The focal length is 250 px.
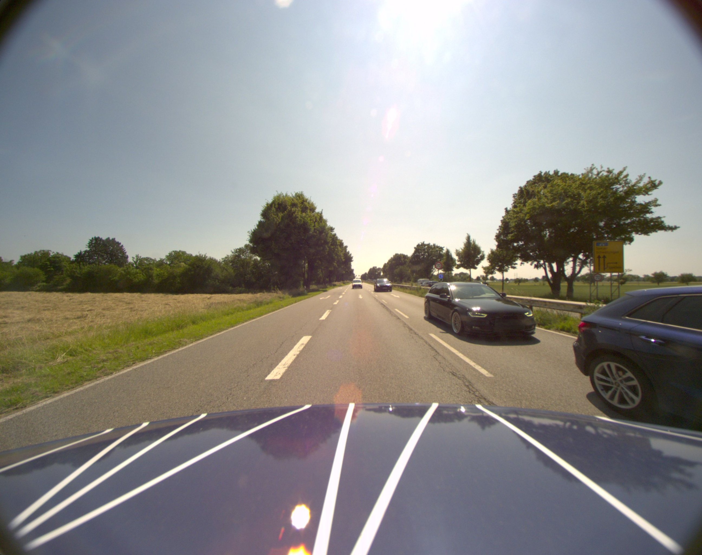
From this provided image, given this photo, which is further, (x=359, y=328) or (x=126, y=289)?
(x=126, y=289)

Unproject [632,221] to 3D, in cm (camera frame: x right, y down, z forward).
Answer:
(2118, -442, 1865)

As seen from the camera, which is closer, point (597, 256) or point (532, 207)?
point (597, 256)

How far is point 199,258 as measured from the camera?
170ft

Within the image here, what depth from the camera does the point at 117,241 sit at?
224ft

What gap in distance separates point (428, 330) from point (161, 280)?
2453 inches

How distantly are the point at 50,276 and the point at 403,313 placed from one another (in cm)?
9825

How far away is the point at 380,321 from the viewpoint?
9.88 metres

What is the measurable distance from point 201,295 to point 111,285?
1138 inches

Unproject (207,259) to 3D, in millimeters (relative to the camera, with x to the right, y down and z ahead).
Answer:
(-30958, -4469, 52706)

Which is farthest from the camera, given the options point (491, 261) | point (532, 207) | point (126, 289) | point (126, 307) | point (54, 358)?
point (126, 289)

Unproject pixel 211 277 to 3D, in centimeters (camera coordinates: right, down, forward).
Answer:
(-2959, -53, 5183)

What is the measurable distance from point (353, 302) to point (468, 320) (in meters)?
12.8

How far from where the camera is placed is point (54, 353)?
551cm

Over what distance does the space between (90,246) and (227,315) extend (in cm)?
8123

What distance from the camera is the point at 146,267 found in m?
54.3

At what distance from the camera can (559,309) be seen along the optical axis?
760 cm

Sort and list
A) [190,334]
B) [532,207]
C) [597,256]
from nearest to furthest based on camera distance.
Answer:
[190,334], [597,256], [532,207]

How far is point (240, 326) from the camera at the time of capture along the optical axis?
9.28 metres

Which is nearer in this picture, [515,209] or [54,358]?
[54,358]

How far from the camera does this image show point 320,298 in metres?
22.5

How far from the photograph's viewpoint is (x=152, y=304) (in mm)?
26943

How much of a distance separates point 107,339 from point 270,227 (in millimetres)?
22834
